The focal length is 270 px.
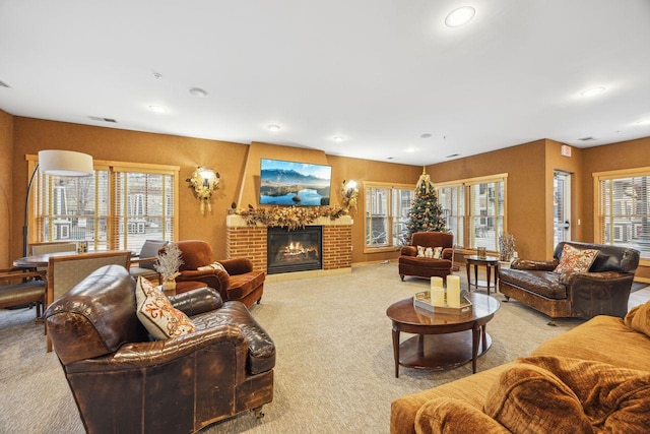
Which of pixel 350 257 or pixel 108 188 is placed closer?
pixel 108 188

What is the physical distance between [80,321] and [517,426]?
172 cm

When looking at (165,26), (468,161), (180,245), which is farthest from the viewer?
(468,161)

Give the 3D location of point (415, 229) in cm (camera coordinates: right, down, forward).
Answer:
(216, 29, 650)

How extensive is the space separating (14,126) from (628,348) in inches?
284

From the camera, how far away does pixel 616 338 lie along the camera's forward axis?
1.72 metres

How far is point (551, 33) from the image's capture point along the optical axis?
7.32 ft

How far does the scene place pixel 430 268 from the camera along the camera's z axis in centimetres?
485

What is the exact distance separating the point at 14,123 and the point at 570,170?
9769 millimetres

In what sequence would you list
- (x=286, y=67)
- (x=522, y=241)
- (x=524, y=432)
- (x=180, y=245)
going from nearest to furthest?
(x=524, y=432), (x=286, y=67), (x=180, y=245), (x=522, y=241)

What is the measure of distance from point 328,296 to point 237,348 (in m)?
2.77

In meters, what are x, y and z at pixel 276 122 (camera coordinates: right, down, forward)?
(-0.76, -1.50, 4.33)

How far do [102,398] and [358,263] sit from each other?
19.0 feet

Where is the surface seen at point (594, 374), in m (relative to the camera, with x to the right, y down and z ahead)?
(0.77, 0.45, 0.78)

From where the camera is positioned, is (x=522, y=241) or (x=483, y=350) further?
(x=522, y=241)

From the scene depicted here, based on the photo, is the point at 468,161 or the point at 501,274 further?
the point at 468,161

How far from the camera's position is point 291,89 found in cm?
325

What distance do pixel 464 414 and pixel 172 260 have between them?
2752 millimetres

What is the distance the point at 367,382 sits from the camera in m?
2.08

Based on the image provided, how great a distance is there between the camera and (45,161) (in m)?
3.25

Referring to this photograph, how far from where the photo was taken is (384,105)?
369cm

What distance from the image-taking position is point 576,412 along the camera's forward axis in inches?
25.6

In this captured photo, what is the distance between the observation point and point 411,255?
5.25 metres
